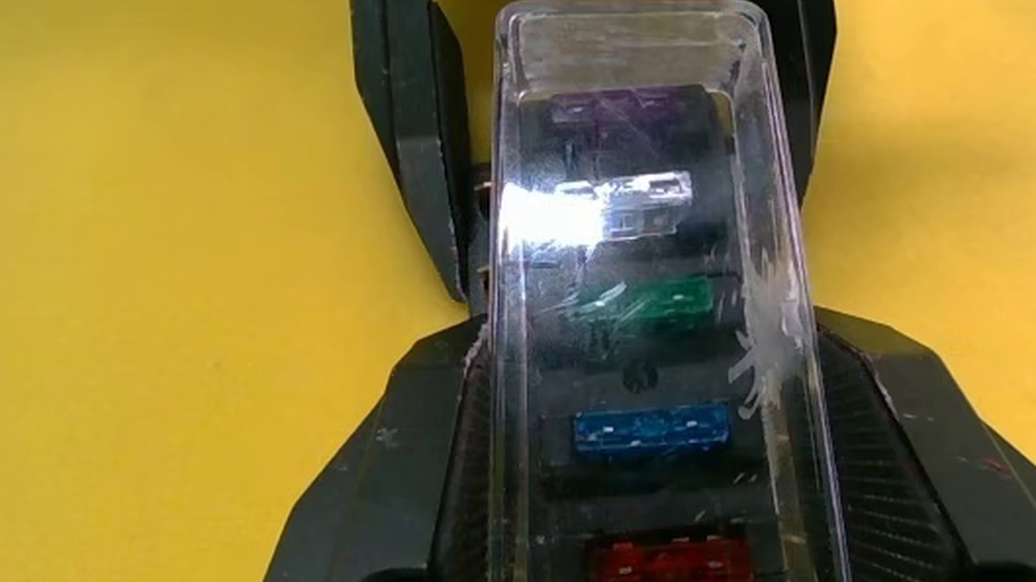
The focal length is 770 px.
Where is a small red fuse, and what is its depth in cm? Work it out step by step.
Position in the image: (684, 563)
Opposite edges: (590, 570), (750, 558)
Apparent size = √((750 - 590)² + (570 - 558)²) = 160 px
True size ≈ 1.7 cm
Depth = focal length · true size / apparent size = 770 · 1.7 / 160 = 8.2 cm
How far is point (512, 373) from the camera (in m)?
0.091
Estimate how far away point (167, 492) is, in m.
0.119
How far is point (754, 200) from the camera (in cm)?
10.1
